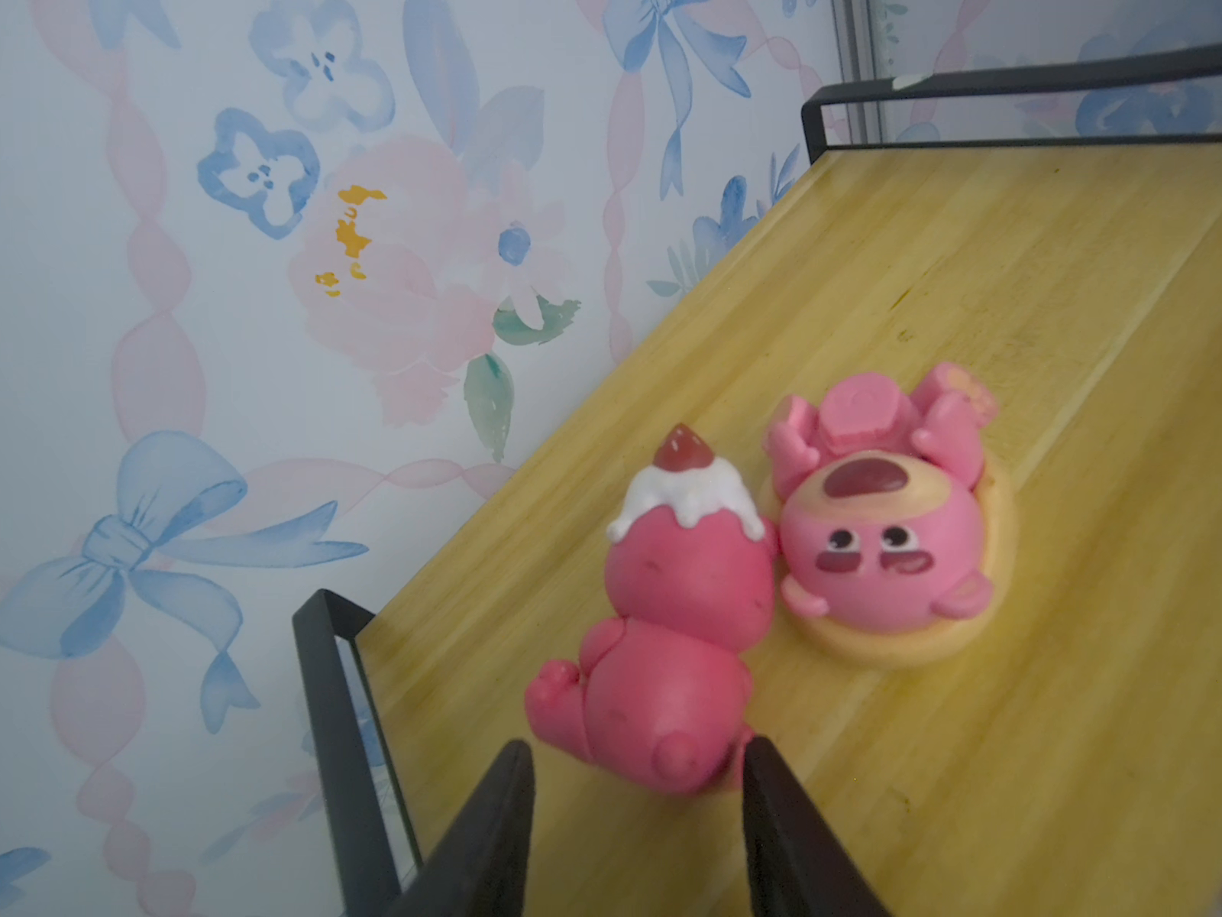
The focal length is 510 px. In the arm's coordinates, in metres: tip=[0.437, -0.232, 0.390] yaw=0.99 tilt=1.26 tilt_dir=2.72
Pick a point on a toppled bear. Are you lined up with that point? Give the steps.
Toppled bear: pixel (668, 626)
Going straight down, the gripper lands at: (632, 766)
Error right in the image ≈ 0.012 m
Error up in the image ≈ 0.018 m
Image right, in the arm's axes = (cos(yaw), sin(yaw)) = (cos(0.99), sin(0.99)) = (0.549, 0.836)
Image up, in the arm's axes = (-sin(yaw), cos(yaw)) = (-0.836, 0.549)
Move = error right × image right + error up × image up = 0.012 × (0.549, 0.836) + 0.018 × (-0.836, 0.549) = (-0.008, 0.020) m
New position = tip + move = (0.437, -0.232) + (-0.008, 0.020) = (0.429, -0.212) m
Length of the move = √((-0.008)² + 0.020²) = 0.022 m
Lined up (within 0.02 m)? 0.022 ≥ 0.02, so no
